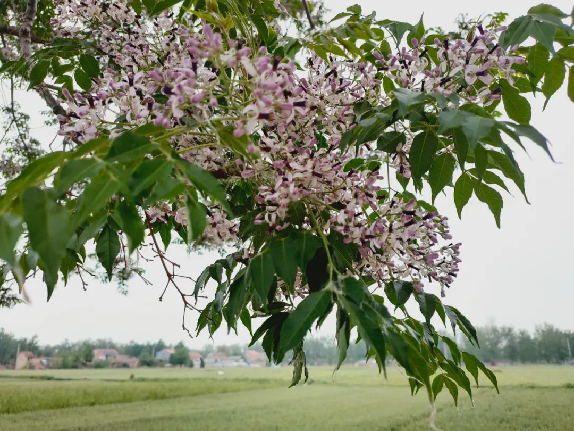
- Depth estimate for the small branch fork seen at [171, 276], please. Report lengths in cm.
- approx. 85.9 centimetres
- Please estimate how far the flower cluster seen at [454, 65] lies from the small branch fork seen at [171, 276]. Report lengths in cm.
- approx. 42.8 centimetres
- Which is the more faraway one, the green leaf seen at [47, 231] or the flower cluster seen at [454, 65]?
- the flower cluster
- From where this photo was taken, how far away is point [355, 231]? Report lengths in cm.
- approx. 63.4 centimetres
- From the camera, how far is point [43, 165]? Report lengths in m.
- approx. 0.511 metres
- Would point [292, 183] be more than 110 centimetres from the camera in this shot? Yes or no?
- no
